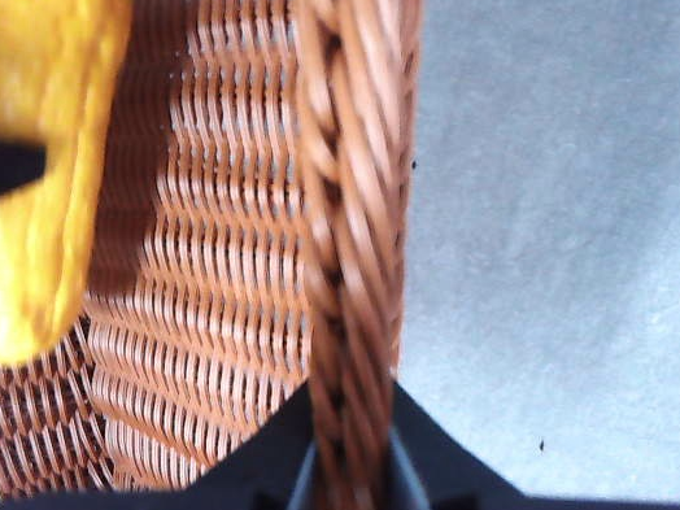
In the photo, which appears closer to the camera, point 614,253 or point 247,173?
point 247,173

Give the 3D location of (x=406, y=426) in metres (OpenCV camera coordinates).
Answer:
(0.011, 0.029, 0.099)

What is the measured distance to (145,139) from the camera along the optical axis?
205 millimetres

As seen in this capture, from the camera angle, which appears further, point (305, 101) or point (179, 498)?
point (305, 101)

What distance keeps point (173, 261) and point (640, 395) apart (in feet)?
0.80

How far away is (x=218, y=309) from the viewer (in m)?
0.19

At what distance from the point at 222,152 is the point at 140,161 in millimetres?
40

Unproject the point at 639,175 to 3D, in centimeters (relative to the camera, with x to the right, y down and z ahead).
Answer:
(14.9, -4.0, 29.1)

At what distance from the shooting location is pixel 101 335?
23.2 centimetres

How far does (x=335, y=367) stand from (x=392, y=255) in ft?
0.07

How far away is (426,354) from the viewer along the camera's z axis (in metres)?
0.33

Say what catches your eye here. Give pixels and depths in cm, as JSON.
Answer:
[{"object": "brown wicker basket", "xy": [353, 218], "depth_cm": 8.9}, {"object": "corn", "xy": [29, 251], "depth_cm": 18.9}]

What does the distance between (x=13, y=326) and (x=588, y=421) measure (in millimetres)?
271

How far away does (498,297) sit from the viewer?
313 millimetres

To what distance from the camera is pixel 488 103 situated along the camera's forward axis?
0.30 metres

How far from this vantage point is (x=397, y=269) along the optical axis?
0.10 meters

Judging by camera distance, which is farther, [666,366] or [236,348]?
[666,366]

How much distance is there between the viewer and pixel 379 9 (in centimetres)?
8.3
